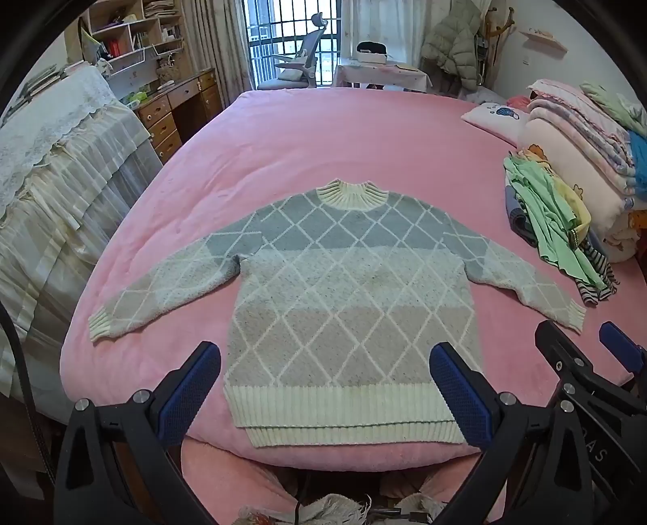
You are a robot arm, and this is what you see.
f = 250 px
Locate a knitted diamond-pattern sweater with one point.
(343,290)
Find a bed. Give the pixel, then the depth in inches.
(323,133), 31.9 in
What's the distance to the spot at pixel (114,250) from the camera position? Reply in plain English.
Roughly 19.6 in.
